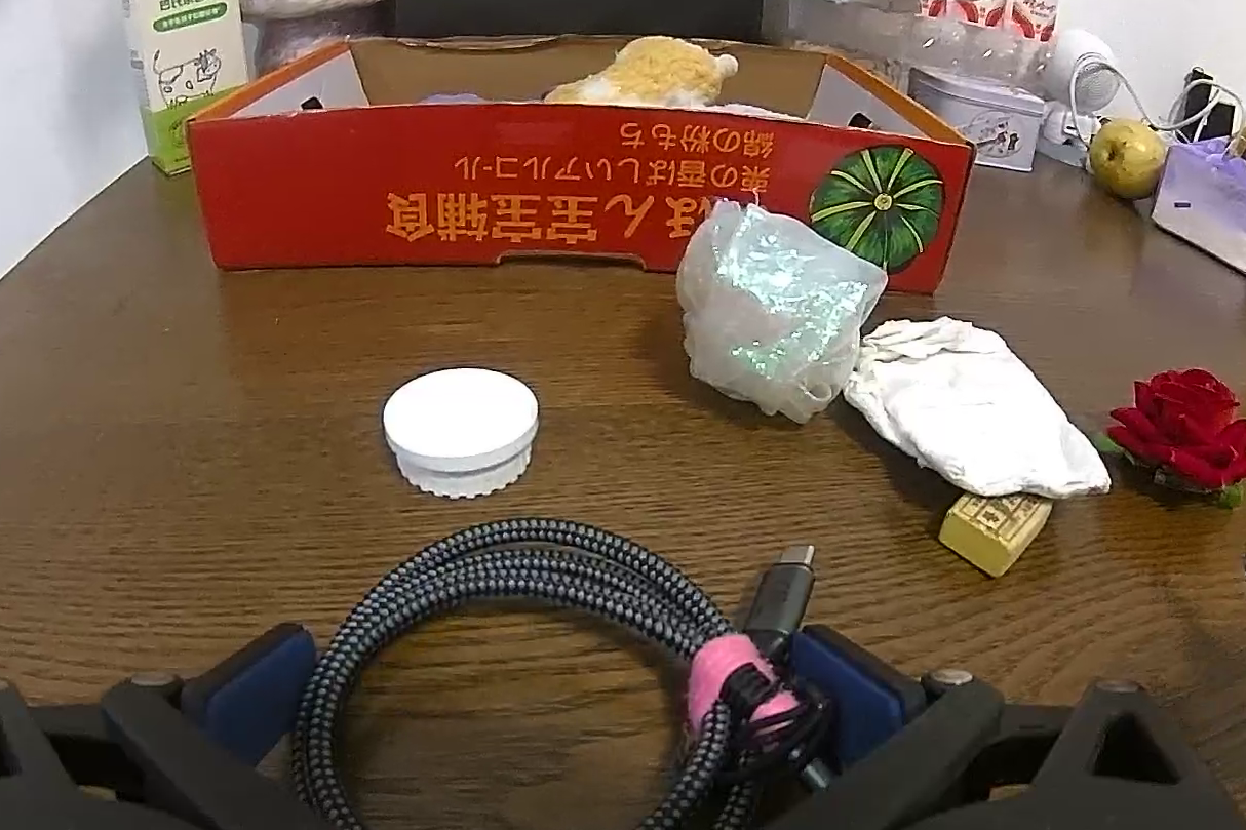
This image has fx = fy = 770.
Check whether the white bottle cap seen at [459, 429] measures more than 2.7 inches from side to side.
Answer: No.
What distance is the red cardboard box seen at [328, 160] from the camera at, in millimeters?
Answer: The red cardboard box seen at [328, 160] sits about 276 millimeters away.
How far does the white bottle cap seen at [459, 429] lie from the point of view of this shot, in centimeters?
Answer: Somewhere near 19.4 centimeters.
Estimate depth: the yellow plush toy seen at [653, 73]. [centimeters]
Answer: Its depth is about 34.5 centimeters.
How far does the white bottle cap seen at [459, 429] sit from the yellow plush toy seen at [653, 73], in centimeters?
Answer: About 24.7 centimeters apart.
